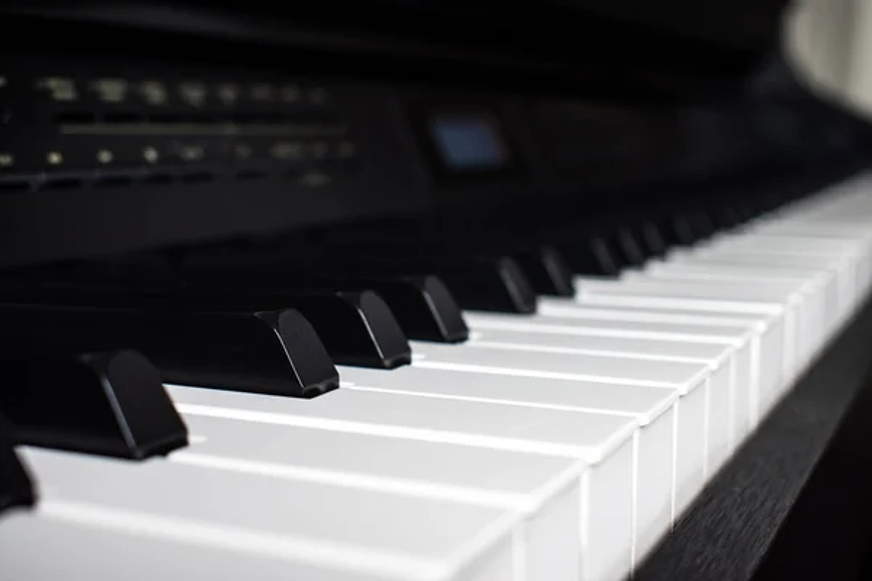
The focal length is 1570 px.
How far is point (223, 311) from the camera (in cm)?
37.5
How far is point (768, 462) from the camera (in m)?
0.42
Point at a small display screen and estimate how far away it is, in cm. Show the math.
Location: (468, 143)
Edges: (430, 127), (507, 159)
Size in pixels = √((507 − 430)² + (159 − 127)²) = 83 px
True size ≈ 3.5 cm
Distance = focal length × true size ÷ size in pixels = 1570 × 3.5 ÷ 83 = 66.2 cm
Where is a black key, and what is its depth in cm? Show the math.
Location: (464, 279)
Edges: (337, 262), (535, 292)
Size in pixels = √((535 − 337)² + (292 − 262)²) = 200 px
True size ≈ 5.9 cm
Distance = focal length × true size ÷ size in pixels = 1570 × 5.9 ÷ 200 = 46.3 cm
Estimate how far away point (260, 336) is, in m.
0.37
